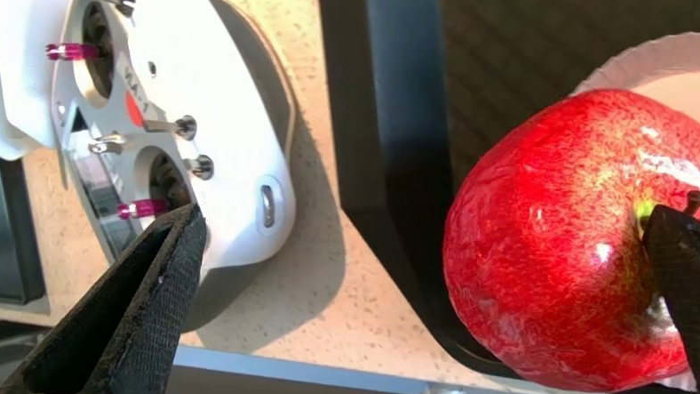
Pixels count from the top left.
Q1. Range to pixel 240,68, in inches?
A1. About 10.7 in.

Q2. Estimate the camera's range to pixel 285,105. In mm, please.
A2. It's about 290 mm away.

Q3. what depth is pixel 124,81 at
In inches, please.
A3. The camera is 10.9 in from pixel 124,81.

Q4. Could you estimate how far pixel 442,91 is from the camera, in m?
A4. Depth: 0.229 m.

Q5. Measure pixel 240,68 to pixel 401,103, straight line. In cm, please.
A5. The distance is about 8.8 cm.

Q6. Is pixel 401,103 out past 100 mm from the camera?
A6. yes

